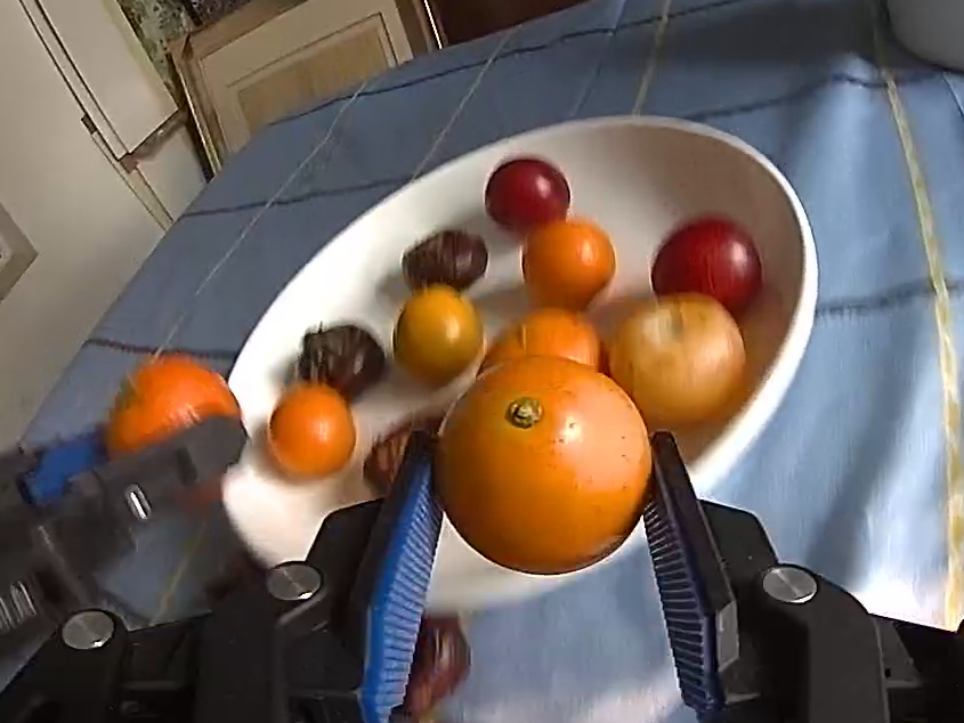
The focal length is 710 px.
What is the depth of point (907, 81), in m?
0.335
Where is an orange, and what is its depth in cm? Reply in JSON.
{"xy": [542, 462], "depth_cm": 9.8}
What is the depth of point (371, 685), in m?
0.064
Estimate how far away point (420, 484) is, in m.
0.102
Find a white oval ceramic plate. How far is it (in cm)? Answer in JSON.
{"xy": [638, 173], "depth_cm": 33.0}
